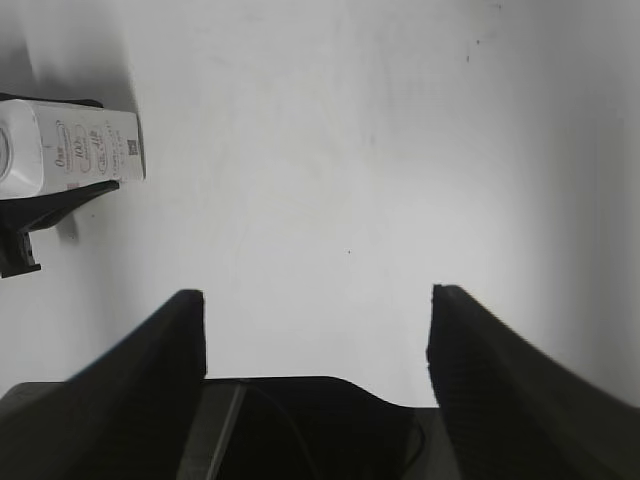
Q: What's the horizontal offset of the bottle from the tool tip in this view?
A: 153 millimeters to the left
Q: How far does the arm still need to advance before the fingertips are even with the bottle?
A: 197 millimeters
